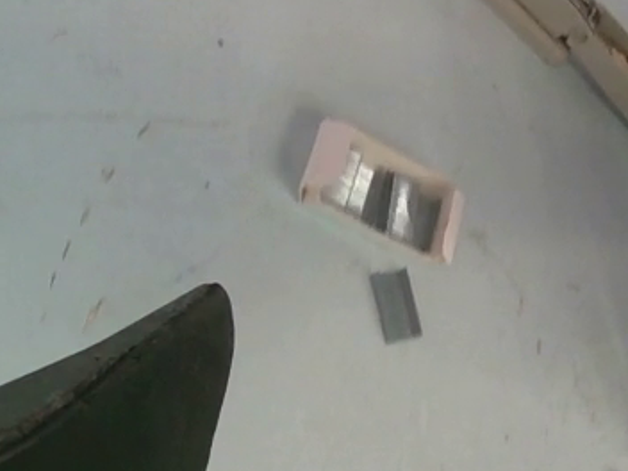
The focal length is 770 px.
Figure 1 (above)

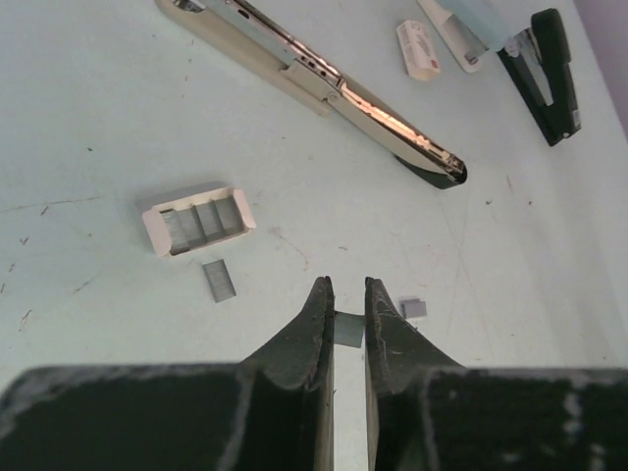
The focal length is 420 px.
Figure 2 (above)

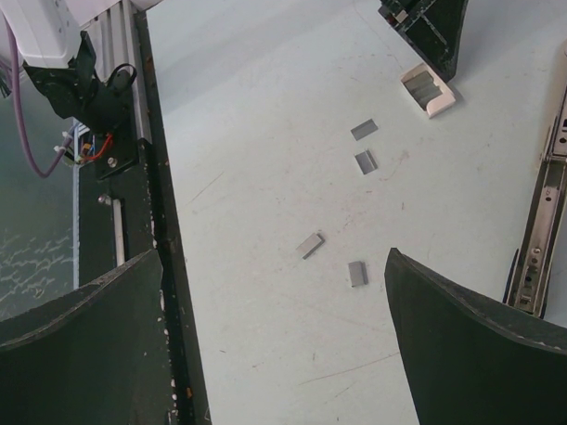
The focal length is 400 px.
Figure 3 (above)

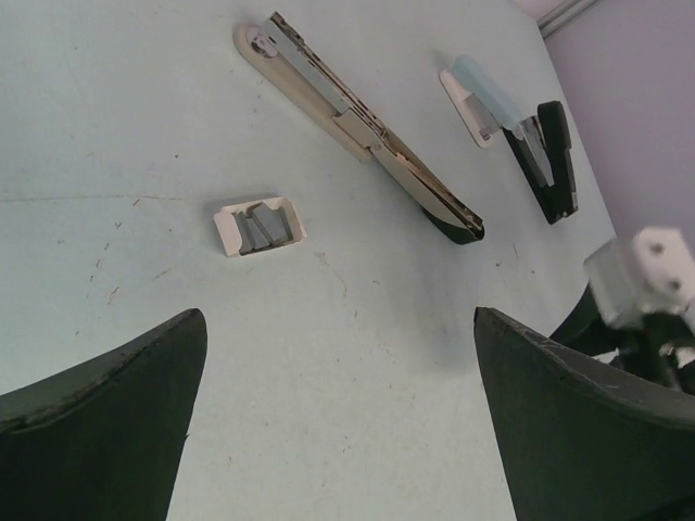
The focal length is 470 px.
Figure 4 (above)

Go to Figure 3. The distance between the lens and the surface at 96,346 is 9 centimetres.
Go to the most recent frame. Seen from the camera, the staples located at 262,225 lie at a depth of 32 centimetres.
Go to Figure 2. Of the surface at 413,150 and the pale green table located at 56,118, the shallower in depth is the pale green table located at 56,118.
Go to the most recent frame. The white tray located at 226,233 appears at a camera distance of 30 centimetres.
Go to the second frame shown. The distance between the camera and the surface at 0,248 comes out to 24 centimetres.
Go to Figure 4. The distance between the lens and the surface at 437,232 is 46 centimetres.
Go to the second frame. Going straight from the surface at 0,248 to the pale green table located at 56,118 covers 8 centimetres.
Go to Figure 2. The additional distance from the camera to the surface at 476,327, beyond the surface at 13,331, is 14 centimetres.
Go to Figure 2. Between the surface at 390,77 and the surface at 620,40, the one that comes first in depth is the surface at 390,77.
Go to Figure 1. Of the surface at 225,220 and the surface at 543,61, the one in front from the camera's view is the surface at 225,220.
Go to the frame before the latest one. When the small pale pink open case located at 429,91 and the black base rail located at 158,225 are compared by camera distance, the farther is the black base rail.
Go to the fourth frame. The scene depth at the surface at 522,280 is 53 centimetres.
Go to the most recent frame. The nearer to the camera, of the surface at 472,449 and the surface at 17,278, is the surface at 17,278.
